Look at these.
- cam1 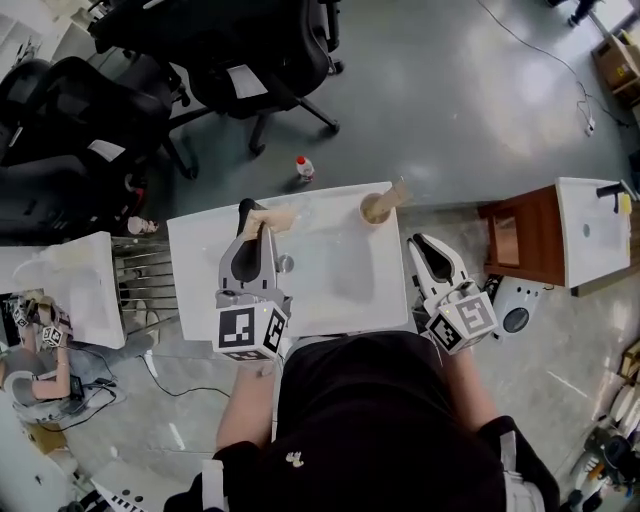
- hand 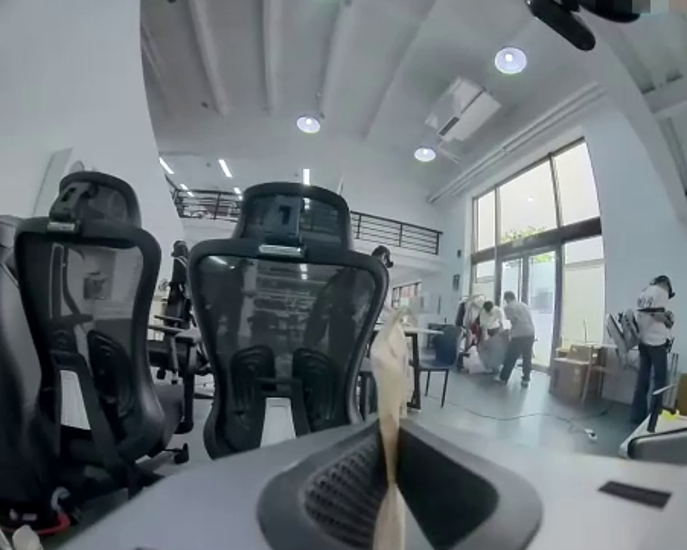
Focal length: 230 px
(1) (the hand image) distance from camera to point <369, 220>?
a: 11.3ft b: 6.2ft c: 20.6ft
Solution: c: 20.6ft
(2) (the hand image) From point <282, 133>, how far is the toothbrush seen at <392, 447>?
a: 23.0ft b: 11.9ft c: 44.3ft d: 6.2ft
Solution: a: 23.0ft
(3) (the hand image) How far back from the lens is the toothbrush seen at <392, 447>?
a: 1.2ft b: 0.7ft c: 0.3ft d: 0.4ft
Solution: c: 0.3ft
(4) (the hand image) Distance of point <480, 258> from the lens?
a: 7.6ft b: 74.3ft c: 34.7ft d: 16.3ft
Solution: d: 16.3ft
